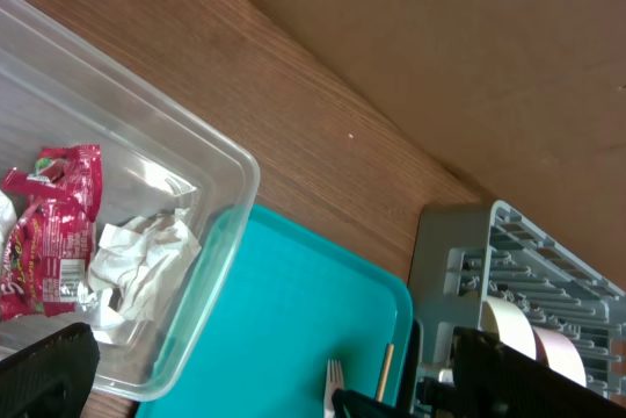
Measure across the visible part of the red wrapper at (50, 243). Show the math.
Real size ≈ 12.5 cm
Edges: (48, 316), (53, 149)
Size in the image = √((53 - 48)² + (316 - 149)²) = 167 px
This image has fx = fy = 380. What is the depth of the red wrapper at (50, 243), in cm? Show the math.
Depth = focal length · real size / size in the image = 380 · 12.5 / 167 = 28.4 cm
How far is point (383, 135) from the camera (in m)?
0.527
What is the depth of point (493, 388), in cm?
7.9
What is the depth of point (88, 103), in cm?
32.1
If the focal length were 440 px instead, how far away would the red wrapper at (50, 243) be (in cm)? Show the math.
Depth = focal length · real size / size in the image = 440 · 12.5 / 167 = 32.9 cm
